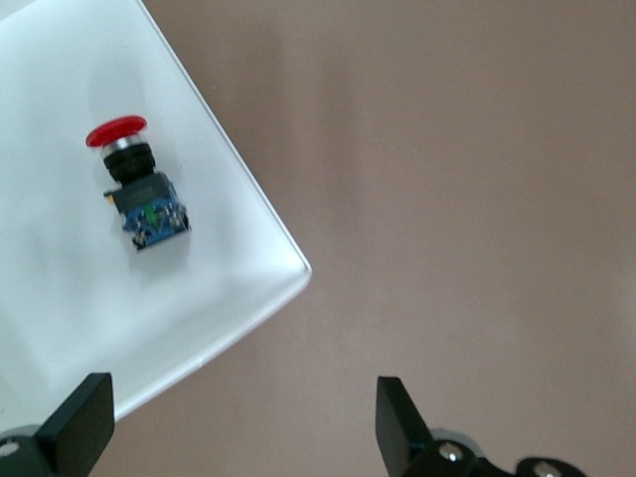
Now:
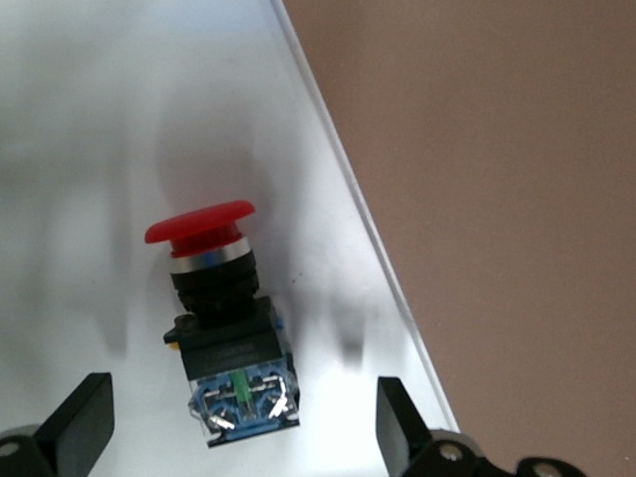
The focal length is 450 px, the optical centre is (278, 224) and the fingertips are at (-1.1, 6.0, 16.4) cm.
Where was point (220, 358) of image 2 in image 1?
[134, 197]
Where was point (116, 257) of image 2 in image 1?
[73, 166]
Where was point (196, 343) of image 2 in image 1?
[120, 192]
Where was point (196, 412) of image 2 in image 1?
[127, 233]
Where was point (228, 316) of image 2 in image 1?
[137, 176]
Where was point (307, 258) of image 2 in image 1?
[187, 151]
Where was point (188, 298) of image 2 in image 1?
[113, 169]
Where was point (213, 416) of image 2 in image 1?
[137, 234]
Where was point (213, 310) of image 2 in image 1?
[127, 173]
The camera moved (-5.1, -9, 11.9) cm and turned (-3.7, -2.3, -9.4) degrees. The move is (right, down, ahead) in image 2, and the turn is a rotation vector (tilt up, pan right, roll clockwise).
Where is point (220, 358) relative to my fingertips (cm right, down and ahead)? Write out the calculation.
In image 1: (134, 197)
Lens distortion: small
With the camera's turn undone = (134, 197) rotated by (3.7, 2.3, 9.4) degrees = (161, 147)
Shift in y = 147 - 358 = -211 px
Pixels from centre = 147 - 224 = -77 px
Depth = (focal length * move down - pixels from centre * move ahead) / shift = (450 * (-9) - (-77) * 11.9) / (-211) = (-4050 - (-916.3)) / (-211) = -3133.7 / (-211) = 14.9 cm
Right of the camera = (x - centre x) * depth / focal length = (220 - 278) * 14.9 / 450 = -1.9 cm
Down from the camera = (y - centre y) * depth / focal length = (358 - 224) * 14.9 / 450 = 4.4 cm
From the fingertips = (right, down, depth) - fingertips = (-1.9, 4.4, 14.9) - (-1.1, 6.0, 16.4) = (-0.8, -1.6, -1.5) cm
Between the fingers? maybe
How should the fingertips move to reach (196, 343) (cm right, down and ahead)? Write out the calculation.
In image 1: (120, 192)
Lens distortion: small
With the camera's turn undone = (120, 192) rotated by (3.7, 2.3, 9.4) degrees = (148, 139)
Shift in y = 139 - 343 = -204 px
Pixels from centre = 139 - 224 = -85 px
Depth = (focal length * move down - pixels from centre * move ahead) / shift = (450 * (-9) - (-85) * 11.9) / (-204) = (-4050 - (-1011.5)) / (-204) = -3038.5 / (-204) = 14.9 cm
Right of the camera = (x - centre x) * depth / focal length = (196 - 278) * 14.9 / 450 = -2.7 cm
Down from the camera = (y - centre y) * depth / focal length = (343 - 224) * 14.9 / 450 = 3.9 cm
From the fingertips = (right, down, depth) - fingertips = (-2.7, 3.9, 14.9) - (-1.1, 6.0, 16.4) = (-1.6, -2.1, -1.5) cm
Between the fingers? no
